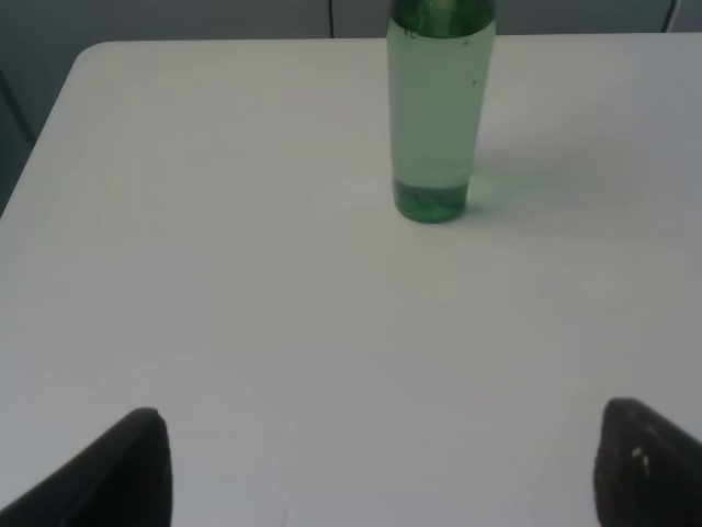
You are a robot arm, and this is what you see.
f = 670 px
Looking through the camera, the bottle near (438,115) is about 16 inches away.
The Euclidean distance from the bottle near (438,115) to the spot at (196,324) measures 8 inches.
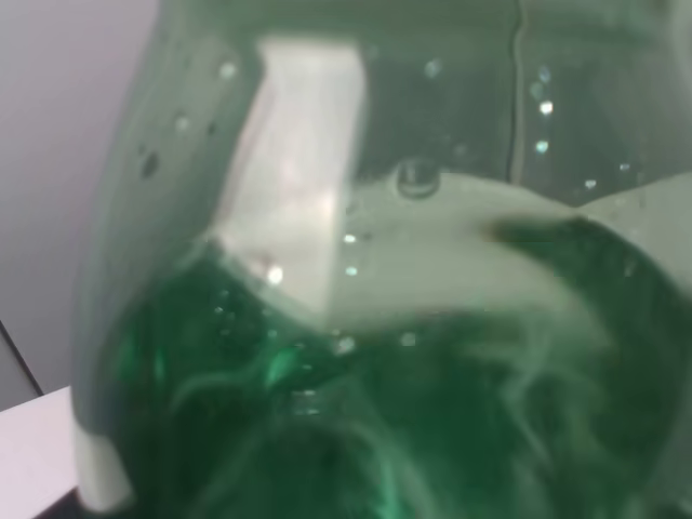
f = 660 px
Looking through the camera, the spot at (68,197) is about 16 inches away.
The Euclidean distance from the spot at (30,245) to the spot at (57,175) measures 2 inches.
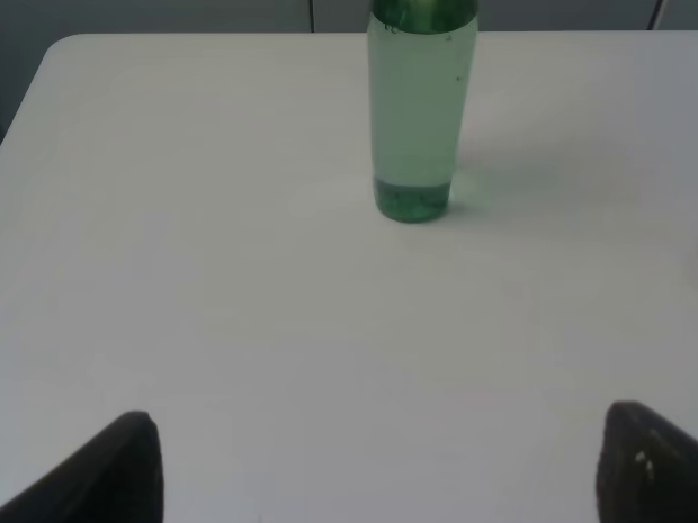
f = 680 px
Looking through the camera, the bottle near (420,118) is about 16 inches away.
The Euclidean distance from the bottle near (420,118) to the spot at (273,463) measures 8 inches.
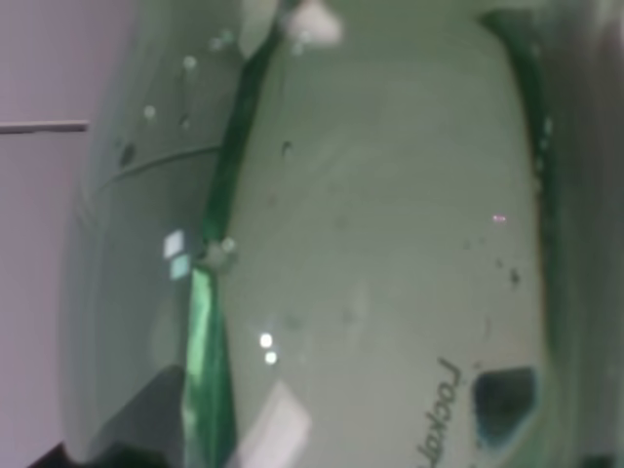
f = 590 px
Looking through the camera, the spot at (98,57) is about 16 inches away.
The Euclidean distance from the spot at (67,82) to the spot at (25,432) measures 9 inches.
